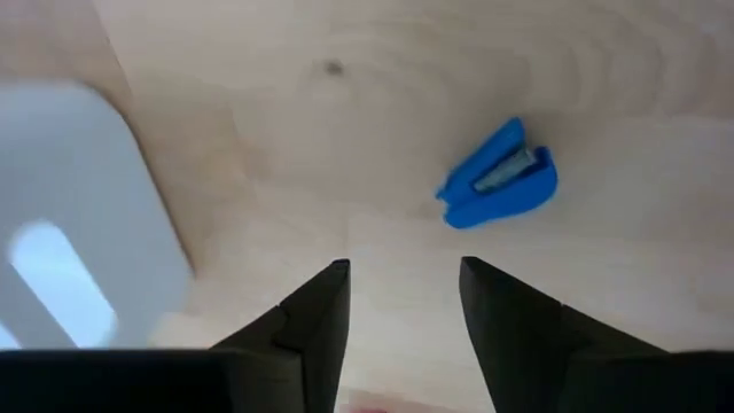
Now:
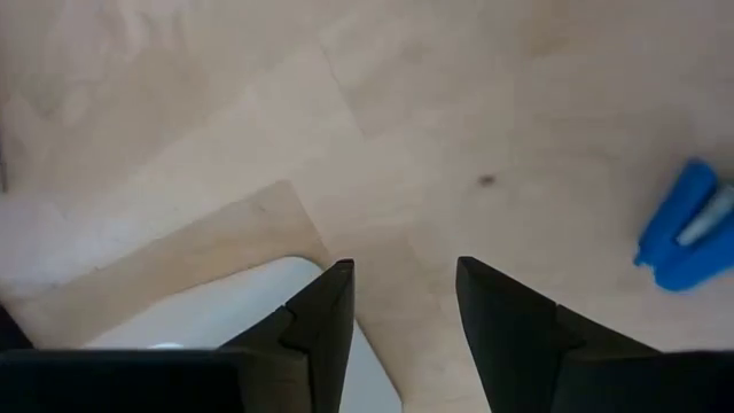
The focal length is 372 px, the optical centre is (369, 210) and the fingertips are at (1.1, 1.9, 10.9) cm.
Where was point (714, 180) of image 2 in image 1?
[521, 141]
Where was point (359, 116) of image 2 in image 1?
out of view
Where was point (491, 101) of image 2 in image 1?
out of view
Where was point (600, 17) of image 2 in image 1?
out of view
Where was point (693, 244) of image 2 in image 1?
[484, 192]
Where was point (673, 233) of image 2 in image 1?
[473, 179]
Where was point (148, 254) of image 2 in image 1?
out of view
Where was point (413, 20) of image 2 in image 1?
out of view
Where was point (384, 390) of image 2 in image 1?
[172, 259]
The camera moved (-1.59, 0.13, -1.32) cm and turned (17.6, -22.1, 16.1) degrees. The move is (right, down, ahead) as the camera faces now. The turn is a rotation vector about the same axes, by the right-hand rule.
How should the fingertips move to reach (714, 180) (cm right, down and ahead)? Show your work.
In image 1: (521, 141)
Lens distortion: small, but the point shifts too little to triangulate reliably
Depth ≈ 10.6 cm
Right of the camera ≈ 10.0 cm
Down from the camera ≈ -0.9 cm
Offset = (right, down, depth) − fingertips = (10.0, -0.9, 10.6) − (1.1, 1.9, 10.9) = (8.9, -2.8, -0.3) cm
Between the fingers? no
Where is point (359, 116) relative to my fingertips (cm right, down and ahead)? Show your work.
In image 1: out of view, so can't triangulate
Depth ≈ 16.0 cm
Right of the camera = (x − centre x) × depth / focal length = (359 − 369) × 16.0 / 372 = -0.4 cm
Down from the camera = (y − centre y) × depth / focal length = (116 − 210) × 16.0 / 372 = -4.0 cm
Offset = (right, down, depth) − fingertips = (-0.4, -4.0, 16.0) − (1.1, 1.9, 10.9) = (-1.5, -5.9, 5.1) cm
Between the fingers? no
